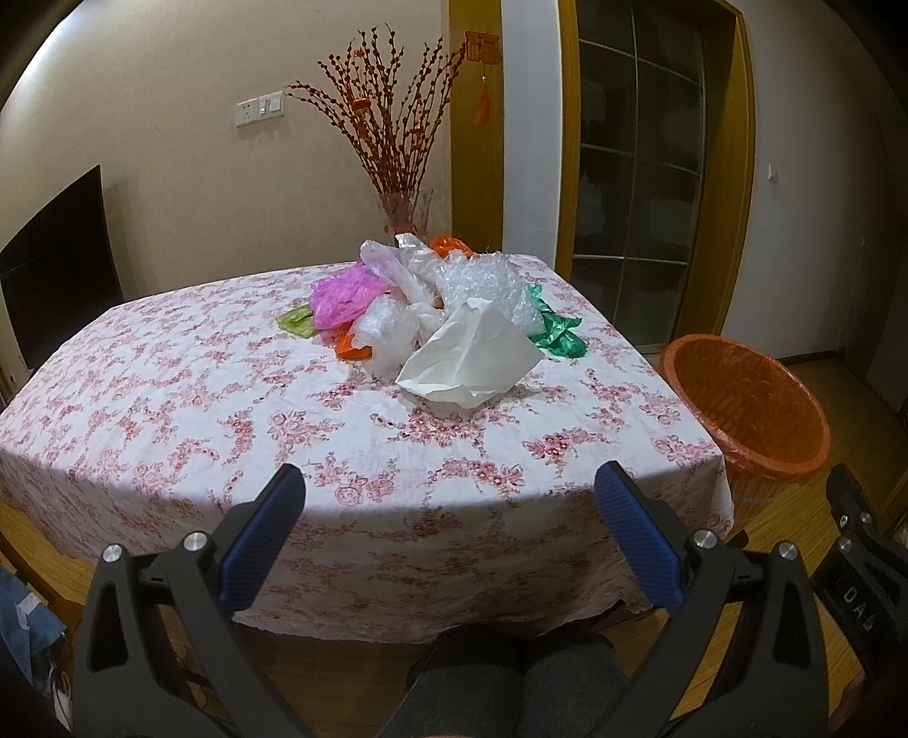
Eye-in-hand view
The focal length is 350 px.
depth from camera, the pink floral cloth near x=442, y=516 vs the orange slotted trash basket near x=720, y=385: closer
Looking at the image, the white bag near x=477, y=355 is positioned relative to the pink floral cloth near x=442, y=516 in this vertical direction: up.
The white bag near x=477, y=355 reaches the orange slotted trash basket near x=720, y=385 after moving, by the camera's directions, 421 millimeters to the right, 38 millimeters down and 150 millimeters forward.
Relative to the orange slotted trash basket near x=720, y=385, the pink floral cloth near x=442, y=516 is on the left in the image.
